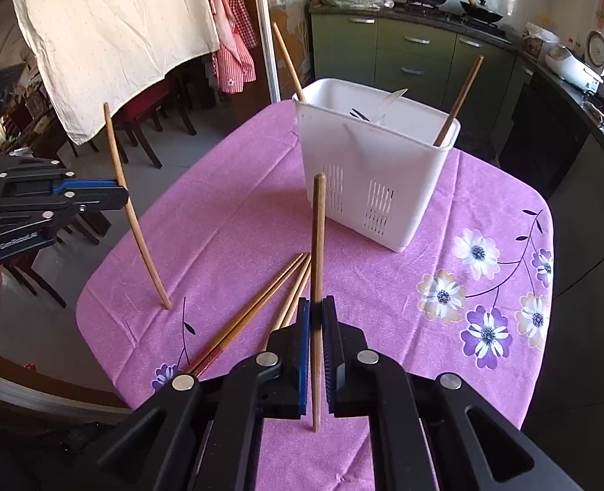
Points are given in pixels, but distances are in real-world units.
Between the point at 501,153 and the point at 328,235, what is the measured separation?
5.117 feet

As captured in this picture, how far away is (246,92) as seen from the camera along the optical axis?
1.197 metres

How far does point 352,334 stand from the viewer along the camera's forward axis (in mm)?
97

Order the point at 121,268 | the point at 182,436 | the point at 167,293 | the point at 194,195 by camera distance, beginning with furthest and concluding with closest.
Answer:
the point at 194,195 > the point at 121,268 > the point at 167,293 > the point at 182,436

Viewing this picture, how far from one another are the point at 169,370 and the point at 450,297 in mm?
323

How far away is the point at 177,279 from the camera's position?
0.307 metres

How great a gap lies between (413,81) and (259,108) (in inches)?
38.38

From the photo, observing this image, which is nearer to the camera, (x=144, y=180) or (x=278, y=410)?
(x=278, y=410)

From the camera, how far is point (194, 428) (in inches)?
2.35

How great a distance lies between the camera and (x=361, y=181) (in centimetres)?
24.3

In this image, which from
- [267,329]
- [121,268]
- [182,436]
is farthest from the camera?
[121,268]

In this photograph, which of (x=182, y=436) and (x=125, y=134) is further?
(x=125, y=134)

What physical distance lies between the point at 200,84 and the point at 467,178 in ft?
7.285

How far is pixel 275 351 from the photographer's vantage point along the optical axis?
3.47 inches

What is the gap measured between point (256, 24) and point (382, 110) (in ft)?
3.555

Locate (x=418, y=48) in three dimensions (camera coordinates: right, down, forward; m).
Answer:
(0.671, -1.152, 1.138)

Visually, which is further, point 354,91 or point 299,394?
point 354,91

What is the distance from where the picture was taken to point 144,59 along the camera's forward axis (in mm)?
681

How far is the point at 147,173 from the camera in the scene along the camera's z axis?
158.5 centimetres

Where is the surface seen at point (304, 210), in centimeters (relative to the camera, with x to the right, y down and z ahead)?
(0.3, -4.6, 34.6)

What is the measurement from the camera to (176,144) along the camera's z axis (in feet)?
5.661

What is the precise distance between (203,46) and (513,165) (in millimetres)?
1675

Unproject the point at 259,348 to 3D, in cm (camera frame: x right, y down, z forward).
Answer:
(-4.3, 10.4, 25.5)
